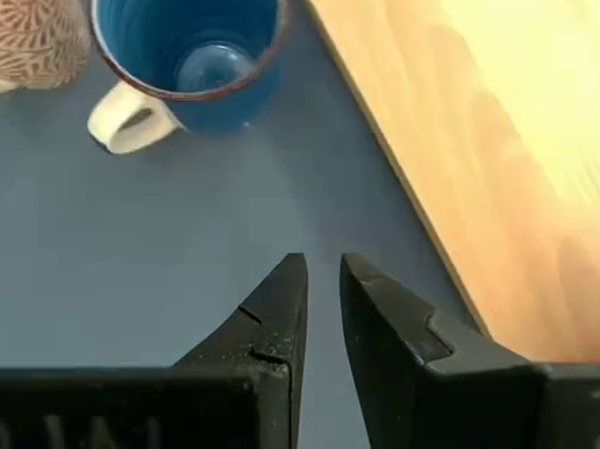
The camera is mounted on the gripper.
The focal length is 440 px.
Q: Before approaching the wooden board seen at <538, 136>, how far must I move horizontally and vertically to be lined up, in inches? Round it.
A: Shift 5 inches to the right and 0 inches up.
Q: What's the approach-axis offset to the wooden board seen at <538, 136> from the fingertips, in inches? Round it.
A: Looks like 6 inches.
